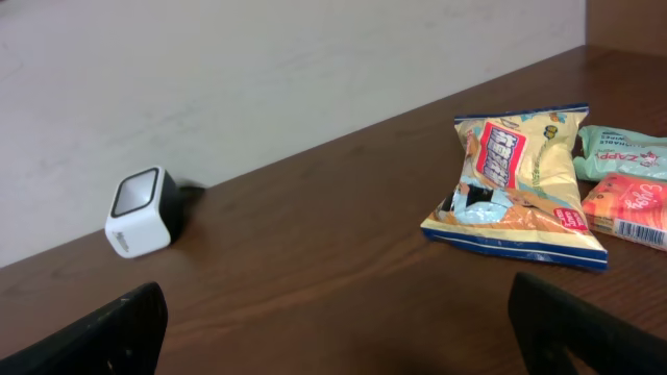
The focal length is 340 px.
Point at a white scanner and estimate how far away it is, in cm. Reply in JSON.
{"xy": [144, 211], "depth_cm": 46.1}
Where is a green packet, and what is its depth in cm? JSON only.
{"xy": [627, 153], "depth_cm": 29.7}
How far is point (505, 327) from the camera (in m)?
0.24
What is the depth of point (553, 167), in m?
0.32
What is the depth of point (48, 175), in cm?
57.1
